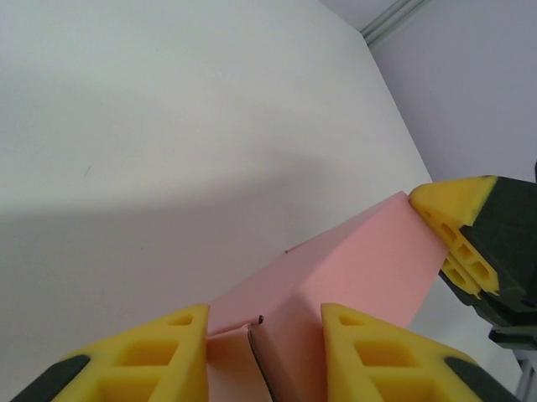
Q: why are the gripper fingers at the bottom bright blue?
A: They aren't blue, the fingers at the bottom are yellow.
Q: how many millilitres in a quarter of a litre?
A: 250 ml
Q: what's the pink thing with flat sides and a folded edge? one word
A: box
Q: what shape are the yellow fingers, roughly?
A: tapered wedges with cutouts
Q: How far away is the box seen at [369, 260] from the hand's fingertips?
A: 55 millimetres
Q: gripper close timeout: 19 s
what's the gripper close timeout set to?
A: The gripper close timeout is 19 s.
